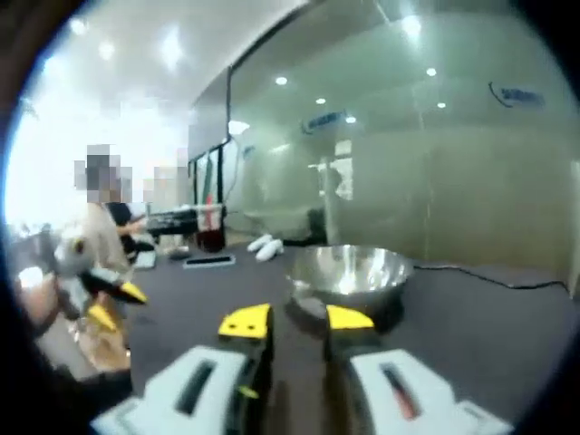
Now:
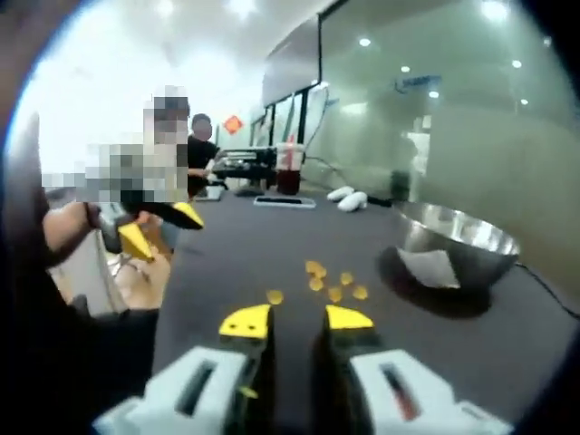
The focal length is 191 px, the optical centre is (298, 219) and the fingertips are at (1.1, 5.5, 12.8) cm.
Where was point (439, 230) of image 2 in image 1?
[335, 269]
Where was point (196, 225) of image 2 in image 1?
[139, 301]
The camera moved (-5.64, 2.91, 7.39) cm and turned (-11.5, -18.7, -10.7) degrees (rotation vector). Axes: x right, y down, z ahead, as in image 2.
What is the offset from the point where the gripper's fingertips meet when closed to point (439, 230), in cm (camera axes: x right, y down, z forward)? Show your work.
In image 1: (335, 269)
Lens distortion: too large to triangulate
Depth: about 23.2 cm
Right of the camera: about 21.6 cm
Down from the camera: about 1.7 cm
From the fingertips = (right, down, depth) - fingertips = (21.6, 1.7, 23.2) - (1.1, 5.5, 12.8) = (20.5, -3.8, 10.4) cm
Between the fingers? no
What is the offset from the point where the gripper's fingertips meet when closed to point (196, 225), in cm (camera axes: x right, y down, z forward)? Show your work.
In image 1: (139, 301)
Lens distortion: too large to triangulate
Depth: about 21.5 cm
Right of the camera: about -12.8 cm
Down from the camera: about 0.7 cm
From the fingertips = (right, down, depth) - fingertips = (-12.8, 0.7, 21.5) - (1.1, 5.5, 12.8) = (-13.9, -4.8, 8.7) cm
Between the fingers? no
